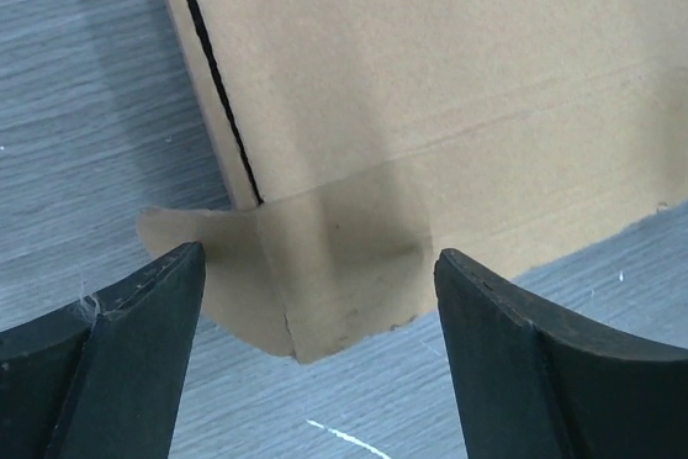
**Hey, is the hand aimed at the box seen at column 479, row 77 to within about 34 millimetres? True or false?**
False

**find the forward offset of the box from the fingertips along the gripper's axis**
I'd say 44 millimetres.

